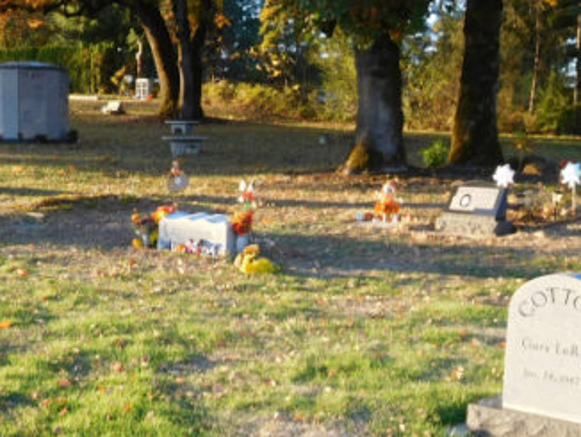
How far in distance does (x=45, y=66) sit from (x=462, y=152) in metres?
12.1

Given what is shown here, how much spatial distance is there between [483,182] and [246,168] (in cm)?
512

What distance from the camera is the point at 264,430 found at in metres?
5.55

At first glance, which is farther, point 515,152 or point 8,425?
point 515,152

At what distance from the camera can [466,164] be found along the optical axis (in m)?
19.8

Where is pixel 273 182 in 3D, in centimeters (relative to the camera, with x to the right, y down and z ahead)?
(-36, -68, 1845)

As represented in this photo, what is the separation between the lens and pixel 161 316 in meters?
8.03

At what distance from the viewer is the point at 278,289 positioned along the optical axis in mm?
9338

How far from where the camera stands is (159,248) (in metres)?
11.3

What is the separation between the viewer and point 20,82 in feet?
81.0

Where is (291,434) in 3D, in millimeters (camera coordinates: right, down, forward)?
(3, 1265, 5518)

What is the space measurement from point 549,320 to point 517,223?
27.1 feet

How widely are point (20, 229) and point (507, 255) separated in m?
6.24

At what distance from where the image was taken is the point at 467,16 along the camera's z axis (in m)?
20.3

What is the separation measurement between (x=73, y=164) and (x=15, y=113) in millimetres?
5585

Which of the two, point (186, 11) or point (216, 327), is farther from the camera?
point (186, 11)

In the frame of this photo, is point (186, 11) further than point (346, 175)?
Yes

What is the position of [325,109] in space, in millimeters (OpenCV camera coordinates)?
(1156, -3865, 34707)

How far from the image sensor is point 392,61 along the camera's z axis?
19282mm

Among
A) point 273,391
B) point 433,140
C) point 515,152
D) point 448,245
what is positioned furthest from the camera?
point 433,140

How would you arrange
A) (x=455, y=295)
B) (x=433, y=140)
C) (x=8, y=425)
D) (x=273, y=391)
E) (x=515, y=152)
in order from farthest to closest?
(x=433, y=140), (x=515, y=152), (x=455, y=295), (x=273, y=391), (x=8, y=425)

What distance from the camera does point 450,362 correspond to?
7018 mm

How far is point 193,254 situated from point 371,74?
924 cm
